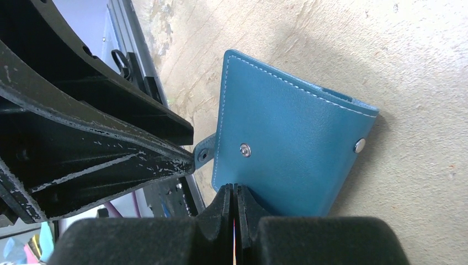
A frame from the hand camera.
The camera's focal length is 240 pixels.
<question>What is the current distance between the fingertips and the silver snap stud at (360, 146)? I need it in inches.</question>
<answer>3.1</answer>
